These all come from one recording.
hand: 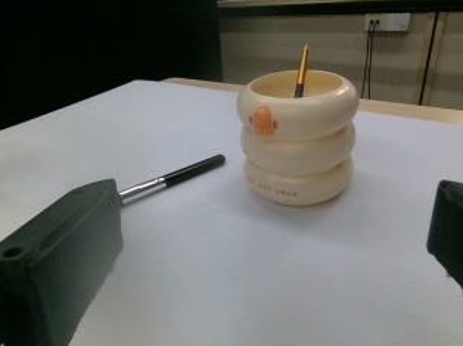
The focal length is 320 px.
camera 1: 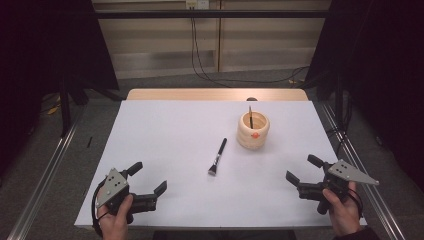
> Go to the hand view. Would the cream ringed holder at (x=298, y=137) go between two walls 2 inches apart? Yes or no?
No.
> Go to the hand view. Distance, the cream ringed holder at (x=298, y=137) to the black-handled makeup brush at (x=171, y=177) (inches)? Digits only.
5.9
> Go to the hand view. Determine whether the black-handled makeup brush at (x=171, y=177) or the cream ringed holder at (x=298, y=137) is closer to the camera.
cream ringed holder
